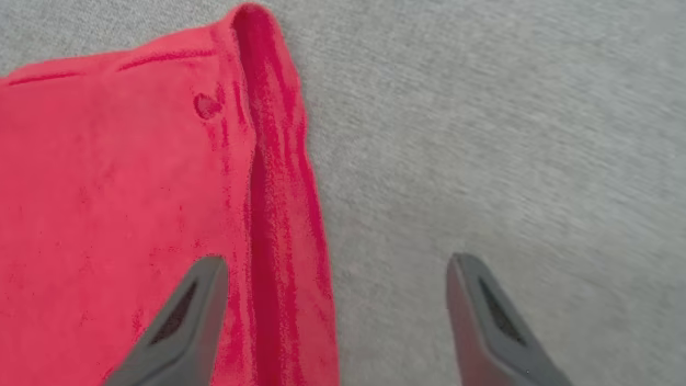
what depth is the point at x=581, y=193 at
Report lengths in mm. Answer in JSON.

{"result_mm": 178}

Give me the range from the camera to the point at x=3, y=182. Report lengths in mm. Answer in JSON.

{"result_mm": 169}

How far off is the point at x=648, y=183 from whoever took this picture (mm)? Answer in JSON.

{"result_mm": 180}

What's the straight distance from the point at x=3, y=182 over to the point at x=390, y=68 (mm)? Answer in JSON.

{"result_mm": 133}

